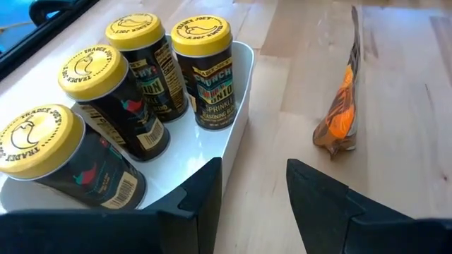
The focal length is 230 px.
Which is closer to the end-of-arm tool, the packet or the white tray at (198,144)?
The packet.
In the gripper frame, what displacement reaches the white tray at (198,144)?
42 mm left, 45 mm down and 129 mm forward.
